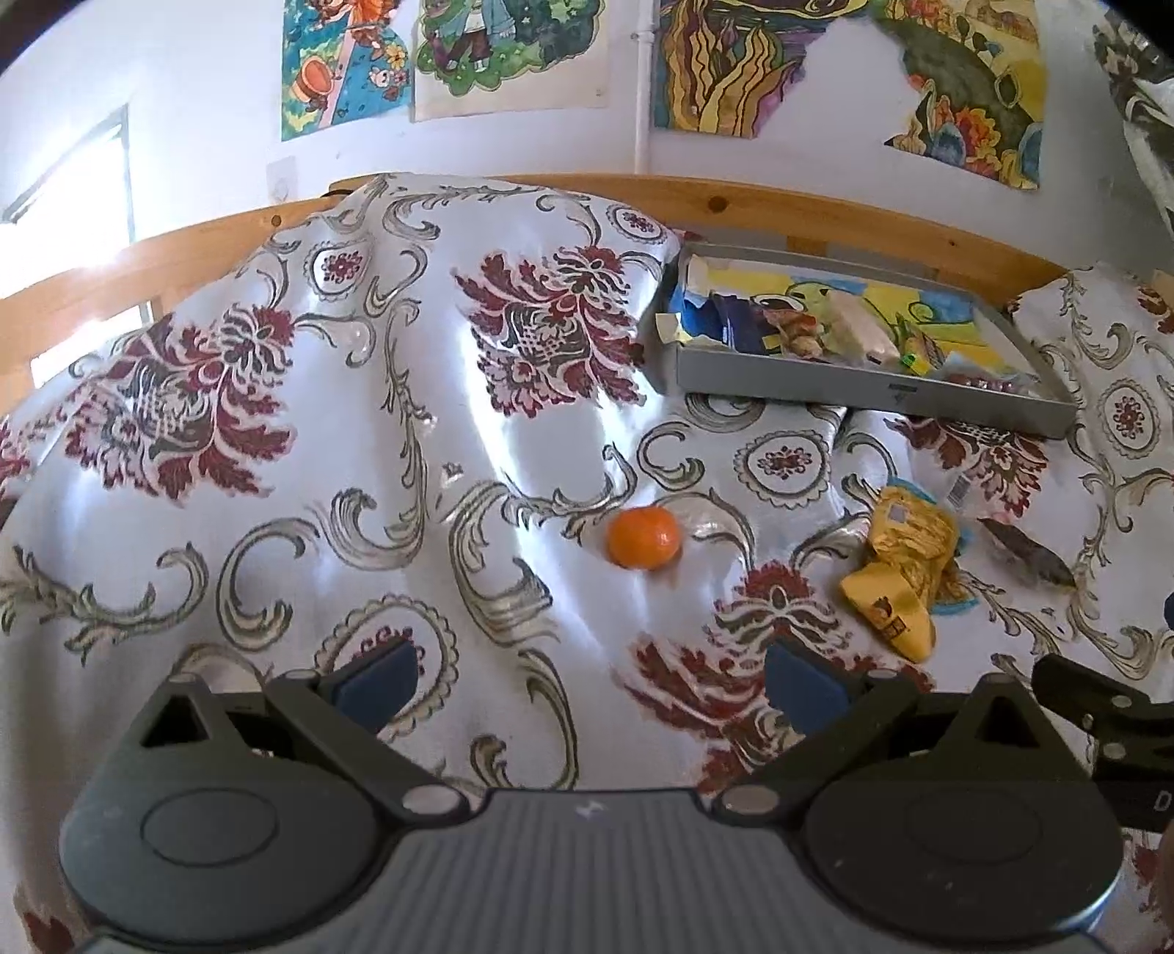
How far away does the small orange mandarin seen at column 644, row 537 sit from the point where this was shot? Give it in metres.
Roughly 0.283 m from the viewpoint.
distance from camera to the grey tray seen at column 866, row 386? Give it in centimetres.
I'd estimate 34.8 cm.
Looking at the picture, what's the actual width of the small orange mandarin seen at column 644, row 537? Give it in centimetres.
Around 4.3 cm, I'd say.
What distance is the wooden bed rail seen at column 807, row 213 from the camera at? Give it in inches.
19.9 in.
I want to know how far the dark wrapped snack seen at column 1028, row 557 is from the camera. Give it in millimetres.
271 mm.
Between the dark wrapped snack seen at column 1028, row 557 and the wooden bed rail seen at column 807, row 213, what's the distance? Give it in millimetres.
Looks like 431 mm.
